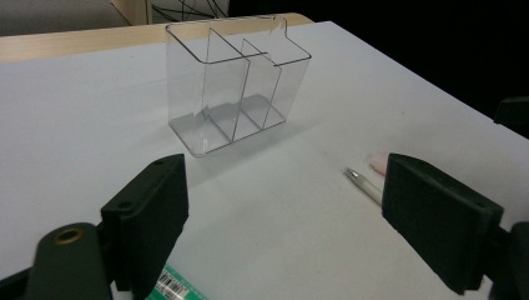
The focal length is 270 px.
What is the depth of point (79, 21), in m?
1.623
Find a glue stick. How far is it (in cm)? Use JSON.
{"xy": [177, 288], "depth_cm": 15.7}
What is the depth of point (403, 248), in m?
0.242
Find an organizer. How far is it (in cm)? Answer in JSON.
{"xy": [237, 85], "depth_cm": 22.2}
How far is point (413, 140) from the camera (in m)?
0.364
